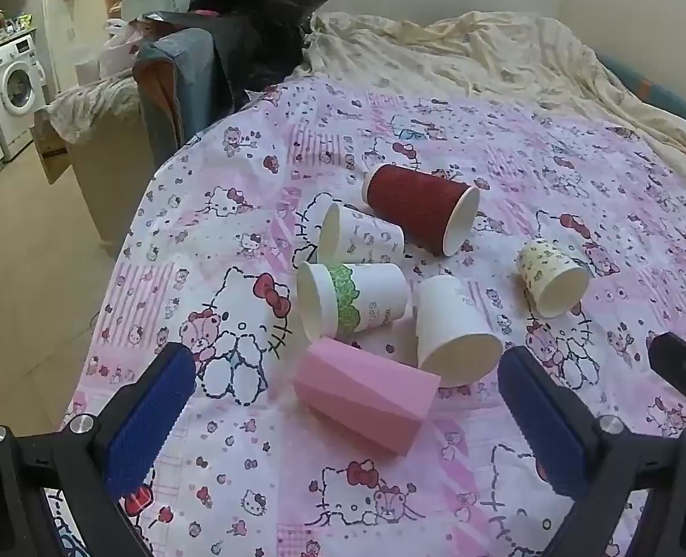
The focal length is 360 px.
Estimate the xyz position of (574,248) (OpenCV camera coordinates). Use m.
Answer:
(0.324, -0.035, 0.427)

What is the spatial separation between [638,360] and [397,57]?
1.153 metres

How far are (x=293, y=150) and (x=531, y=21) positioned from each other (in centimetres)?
141.9

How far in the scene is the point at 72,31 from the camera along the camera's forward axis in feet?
5.694

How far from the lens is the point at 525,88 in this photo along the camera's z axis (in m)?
0.989

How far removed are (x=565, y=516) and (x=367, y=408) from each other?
7.44 inches

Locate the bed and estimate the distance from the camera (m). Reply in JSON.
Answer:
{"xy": [548, 162], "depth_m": 0.577}

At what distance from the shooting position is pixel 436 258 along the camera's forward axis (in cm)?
40.8

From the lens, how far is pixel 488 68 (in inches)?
42.28

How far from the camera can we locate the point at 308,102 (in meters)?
0.604

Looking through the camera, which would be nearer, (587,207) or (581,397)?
(581,397)

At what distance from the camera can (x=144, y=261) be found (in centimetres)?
35.6

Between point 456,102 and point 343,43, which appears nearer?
point 456,102

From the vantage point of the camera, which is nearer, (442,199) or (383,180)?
(442,199)

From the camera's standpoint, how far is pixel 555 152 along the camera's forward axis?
61.0cm

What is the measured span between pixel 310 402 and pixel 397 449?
72mm

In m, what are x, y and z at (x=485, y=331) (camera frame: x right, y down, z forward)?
(0.105, 0.041, 0.251)

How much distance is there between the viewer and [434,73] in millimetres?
989
